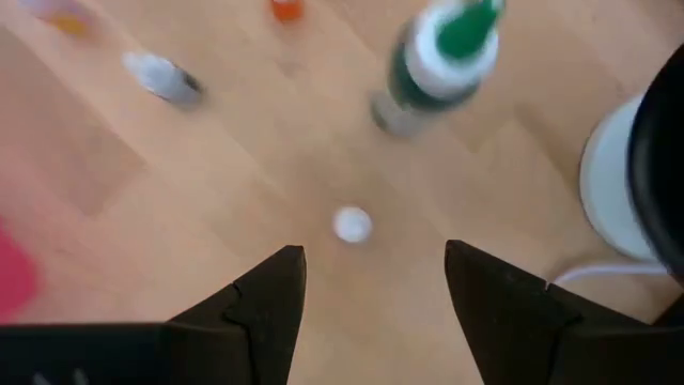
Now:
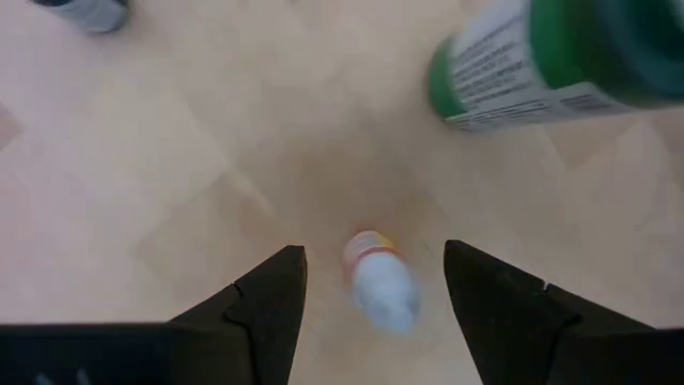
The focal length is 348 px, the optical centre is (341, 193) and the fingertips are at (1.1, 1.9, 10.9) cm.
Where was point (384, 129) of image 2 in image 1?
[352, 142]
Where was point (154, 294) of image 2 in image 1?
[222, 257]
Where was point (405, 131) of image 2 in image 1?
[365, 142]
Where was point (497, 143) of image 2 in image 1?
[424, 144]
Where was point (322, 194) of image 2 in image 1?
[318, 185]
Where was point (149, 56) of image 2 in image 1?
[215, 118]
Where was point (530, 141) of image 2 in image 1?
[443, 138]
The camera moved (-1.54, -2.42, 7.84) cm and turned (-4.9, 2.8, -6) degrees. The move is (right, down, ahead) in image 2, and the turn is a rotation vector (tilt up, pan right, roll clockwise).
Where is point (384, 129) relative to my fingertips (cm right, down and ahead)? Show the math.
Match in image 1: (352, 142)
Lens distortion: small
Corrected for the turn = (352, 142) rotated by (4.9, -2.8, 6) degrees = (342, 112)
Shift in x = 342 - 384 = -42 px
Pixels from centre = 342 - 341 = 1 px
Depth = (focal length * move right - pixels from centre * move ahead) / shift = (348 * (-1.54) - 1 * 7.84) / (-42) = (-535.92 - 7.84) / (-42) = -543.76 / (-42) = 12.9 cm
Right of the camera = (x - centre x) * depth / focal length = (384 - 341) * 12.9 / 348 = 1.6 cm
Down from the camera = (y - centre y) * depth / focal length = (129 - 193) * 12.9 / 348 = -2.4 cm
Offset = (right, down, depth) - fingertips = (1.6, -2.4, 12.9) - (1.1, 1.9, 10.9) = (0.5, -4.3, 2.0) cm
Is that point where the fingertips would close? no
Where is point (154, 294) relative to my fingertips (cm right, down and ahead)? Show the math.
Match in image 1: (222, 257)
Lens distortion: small
Corrected for the turn = (222, 257) rotated by (4.9, -2.8, 6) degrees = (199, 214)
Shift in y = 214 - 294 = -80 px
Pixels from centre = 214 - 193 = 21 px
Depth = (focal length * move down - pixels from centre * move ahead) / shift = (348 * (-2.42) - 21 * 7.84) / (-80) = (-842.16 - 164.64) / (-80) = -1006.8 / (-80) = 12.6 cm
Right of the camera = (x - centre x) * depth / focal length = (154 - 341) * 12.6 / 348 = -6.8 cm
Down from the camera = (y - centre y) * depth / focal length = (294 - 193) * 12.6 / 348 = 3.7 cm
Offset = (right, down, depth) - fingertips = (-6.8, 3.7, 12.6) - (1.1, 1.9, 10.9) = (-7.9, 1.8, 1.7) cm
Is that point where the fingertips would close? no
